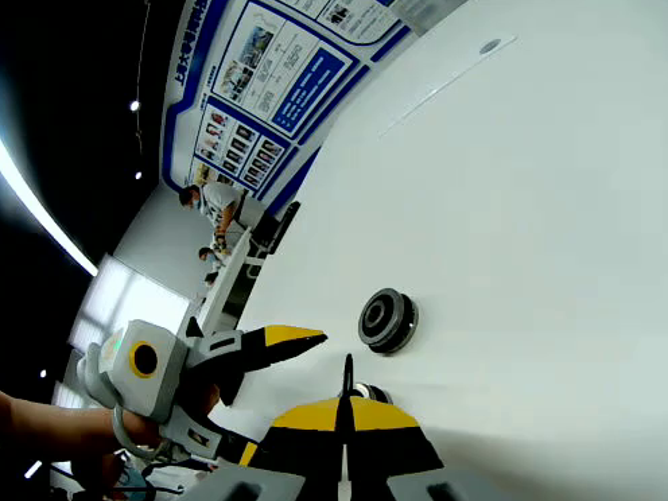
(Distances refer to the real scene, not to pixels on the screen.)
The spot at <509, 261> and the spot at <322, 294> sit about 0.23 m from each other.
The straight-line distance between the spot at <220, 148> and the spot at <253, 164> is 0.50 m.
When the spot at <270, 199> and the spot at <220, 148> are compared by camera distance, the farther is the spot at <270, 199>.
